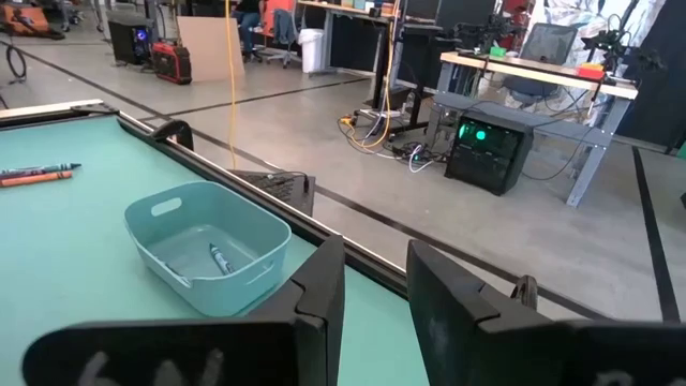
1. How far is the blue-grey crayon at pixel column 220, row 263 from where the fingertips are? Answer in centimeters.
Roughly 29.3 cm
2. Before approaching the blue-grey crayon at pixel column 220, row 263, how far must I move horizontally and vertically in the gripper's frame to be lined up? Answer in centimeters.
Left: 14.3 cm, down: 13.8 cm
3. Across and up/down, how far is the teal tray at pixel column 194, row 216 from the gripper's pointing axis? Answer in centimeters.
Left: 18.7 cm, down: 10.8 cm
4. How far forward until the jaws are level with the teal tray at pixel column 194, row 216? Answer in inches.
Roughly 10.5 in
